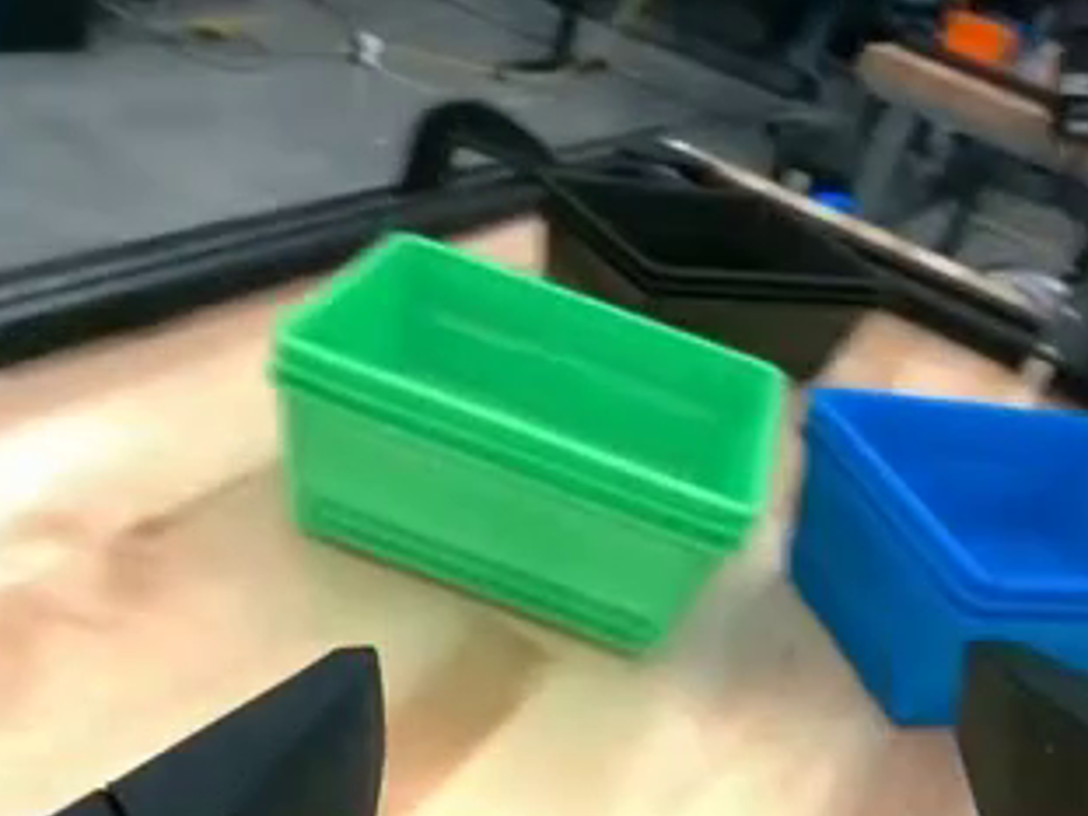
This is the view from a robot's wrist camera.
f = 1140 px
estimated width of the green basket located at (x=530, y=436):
147 mm.
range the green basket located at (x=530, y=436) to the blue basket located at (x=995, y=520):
228 mm.
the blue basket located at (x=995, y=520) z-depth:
457 mm.
